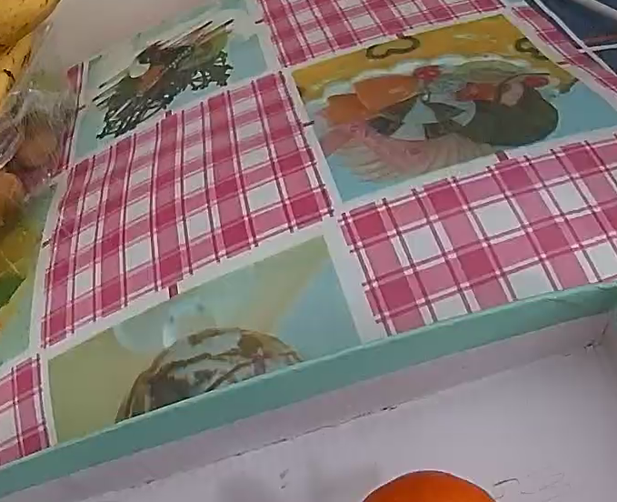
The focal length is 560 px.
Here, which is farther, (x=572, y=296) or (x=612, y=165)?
(x=612, y=165)

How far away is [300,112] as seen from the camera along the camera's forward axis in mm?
239

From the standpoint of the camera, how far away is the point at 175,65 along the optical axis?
0.31m

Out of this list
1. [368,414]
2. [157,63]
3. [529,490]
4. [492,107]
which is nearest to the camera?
[529,490]

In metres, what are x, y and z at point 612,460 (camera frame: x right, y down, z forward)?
(0.079, 0.052, 0.121)

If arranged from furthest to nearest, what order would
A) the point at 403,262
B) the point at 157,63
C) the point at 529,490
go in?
the point at 157,63 → the point at 403,262 → the point at 529,490

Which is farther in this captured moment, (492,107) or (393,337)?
(492,107)

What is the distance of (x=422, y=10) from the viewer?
10.96 inches

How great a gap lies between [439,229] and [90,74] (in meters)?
0.28

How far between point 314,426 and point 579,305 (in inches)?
3.07

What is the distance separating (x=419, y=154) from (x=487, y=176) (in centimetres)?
2.7

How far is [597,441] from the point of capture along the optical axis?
12.6cm

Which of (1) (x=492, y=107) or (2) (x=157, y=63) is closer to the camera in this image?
(1) (x=492, y=107)

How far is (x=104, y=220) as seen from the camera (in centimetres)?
23.0

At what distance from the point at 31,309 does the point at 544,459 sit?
20.0cm

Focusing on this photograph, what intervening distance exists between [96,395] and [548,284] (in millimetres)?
150

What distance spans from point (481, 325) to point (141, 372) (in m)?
0.11

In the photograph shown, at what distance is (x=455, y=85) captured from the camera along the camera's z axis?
224 millimetres

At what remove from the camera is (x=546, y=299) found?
12.5 centimetres

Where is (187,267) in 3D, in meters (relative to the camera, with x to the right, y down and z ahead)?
(-0.043, 0.004, 0.195)

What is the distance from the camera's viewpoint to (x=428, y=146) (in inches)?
7.82

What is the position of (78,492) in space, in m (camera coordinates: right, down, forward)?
(-0.077, 0.070, 0.156)

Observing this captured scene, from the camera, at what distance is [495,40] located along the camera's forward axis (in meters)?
0.25
